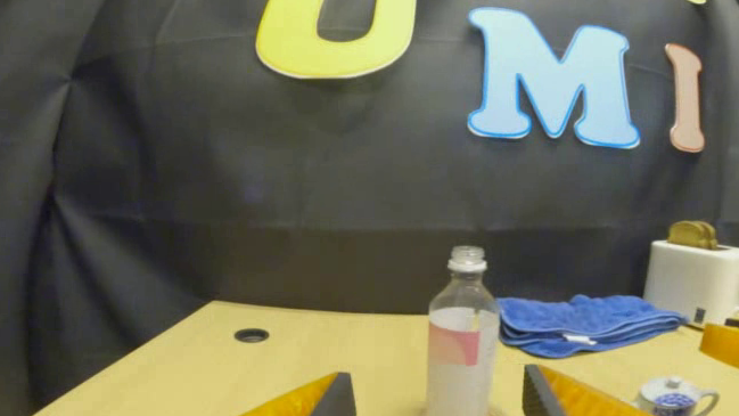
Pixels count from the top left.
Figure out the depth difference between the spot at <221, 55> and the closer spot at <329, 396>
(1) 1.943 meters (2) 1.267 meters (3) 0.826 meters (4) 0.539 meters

4

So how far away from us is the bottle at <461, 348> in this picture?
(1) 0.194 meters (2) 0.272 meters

2

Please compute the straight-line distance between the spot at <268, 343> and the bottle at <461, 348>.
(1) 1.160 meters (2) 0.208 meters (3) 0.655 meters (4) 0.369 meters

4

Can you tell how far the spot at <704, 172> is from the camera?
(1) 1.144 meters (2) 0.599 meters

2

